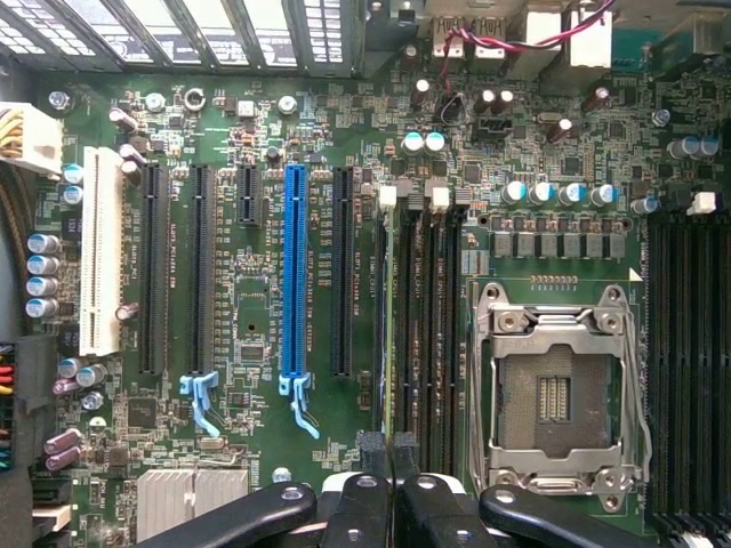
Check: point <33, 122> nearer than 90 mm to camera? Answer yes or no. no
Depth to point <499, 414>, please. 201 mm
What distance separates the motherboard at <257, 309> from the camera? 201 mm
